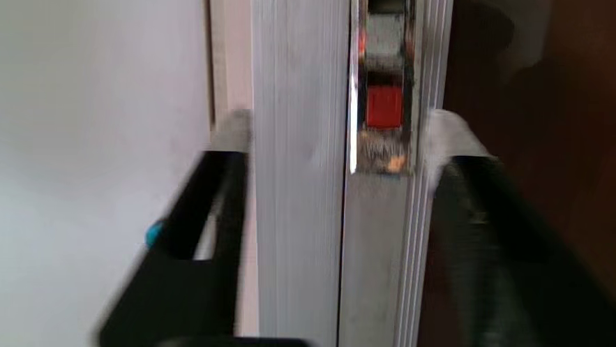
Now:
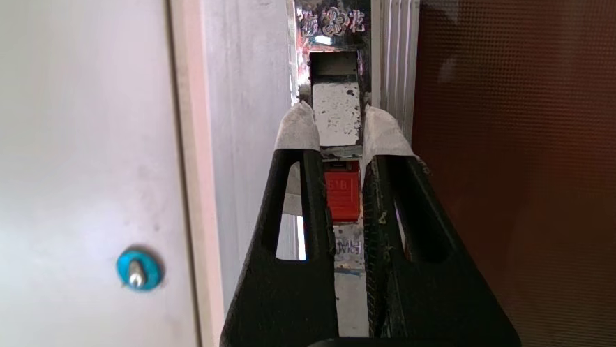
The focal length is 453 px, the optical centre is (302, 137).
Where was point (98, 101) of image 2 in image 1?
[135, 74]
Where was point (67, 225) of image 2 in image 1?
[101, 196]
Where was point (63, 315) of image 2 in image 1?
[94, 284]
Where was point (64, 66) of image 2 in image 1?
[104, 39]
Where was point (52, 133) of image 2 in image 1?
[90, 104]
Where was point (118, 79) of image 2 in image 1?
[156, 53]
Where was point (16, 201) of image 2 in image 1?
[53, 171]
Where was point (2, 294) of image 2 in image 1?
[37, 261]
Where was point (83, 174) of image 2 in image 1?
[118, 146]
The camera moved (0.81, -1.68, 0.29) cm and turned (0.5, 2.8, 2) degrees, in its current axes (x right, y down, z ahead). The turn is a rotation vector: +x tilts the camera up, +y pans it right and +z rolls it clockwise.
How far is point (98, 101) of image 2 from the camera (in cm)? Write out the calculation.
Same point in image 1: (135, 74)
Lens distortion: small
With the camera's turn undone = (135, 74) rotated by (-0.5, -2.8, -2) degrees = (107, 83)
Shift in y = 83 - 101 = -18 px
Pixels from centre = 83 - 137 = -54 px
Depth = (focal length · move down - pixels from centre · move ahead) / shift = (453 · (-1.68) - (-54) · 0.29) / (-18) = (-761.04 - (-15.66)) / (-18) = -745.38 / (-18) = 41.4 cm
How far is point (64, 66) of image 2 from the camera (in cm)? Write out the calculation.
Same point in image 1: (104, 39)
Lens distortion: small
With the camera's turn undone = (104, 39) rotated by (-0.5, -2.8, -2) degrees = (74, 48)
Shift in y = 48 - 66 = -18 px
Pixels from centre = 48 - 137 = -89 px
Depth = (focal length · move down - pixels from centre · move ahead) / shift = (453 · (-1.68) - (-89) · 0.29) / (-18) = (-761.04 - (-25.81)) / (-18) = -735.23 / (-18) = 40.8 cm
